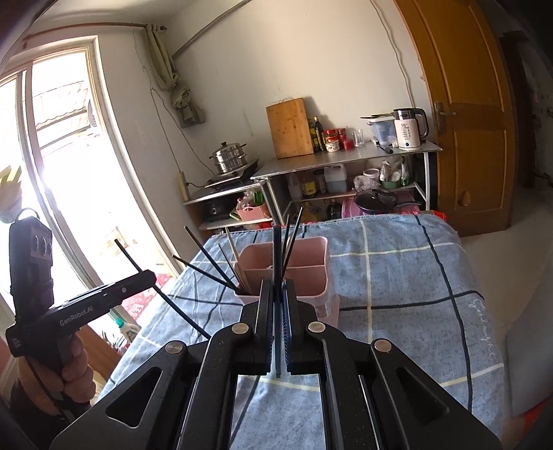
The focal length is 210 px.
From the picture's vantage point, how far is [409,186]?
1.305m

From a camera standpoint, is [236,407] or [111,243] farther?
[111,243]

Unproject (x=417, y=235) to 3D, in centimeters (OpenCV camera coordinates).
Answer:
(35.2, 0.7, 44.0)

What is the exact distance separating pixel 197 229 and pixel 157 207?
43.7cm

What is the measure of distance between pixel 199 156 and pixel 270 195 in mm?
871

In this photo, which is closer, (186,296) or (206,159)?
(186,296)

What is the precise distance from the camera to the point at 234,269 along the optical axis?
1.129 ft

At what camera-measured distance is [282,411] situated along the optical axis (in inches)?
8.92

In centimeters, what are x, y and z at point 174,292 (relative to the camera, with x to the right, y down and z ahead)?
(-29.3, 17.5, 55.6)

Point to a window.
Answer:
(69, 156)

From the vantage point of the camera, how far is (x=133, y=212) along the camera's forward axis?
1402 millimetres

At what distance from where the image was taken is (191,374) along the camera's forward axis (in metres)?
0.064

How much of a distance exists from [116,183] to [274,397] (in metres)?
1.737

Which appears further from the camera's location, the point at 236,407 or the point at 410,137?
the point at 410,137

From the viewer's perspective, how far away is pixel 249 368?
0.214 feet

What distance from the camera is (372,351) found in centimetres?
6.2

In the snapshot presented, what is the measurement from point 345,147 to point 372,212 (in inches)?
19.93

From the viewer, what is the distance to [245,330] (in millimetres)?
77

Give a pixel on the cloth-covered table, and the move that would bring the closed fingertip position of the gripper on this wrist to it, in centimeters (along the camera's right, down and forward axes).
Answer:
(397, 277), offset (24.1, 5.2, 23.5)
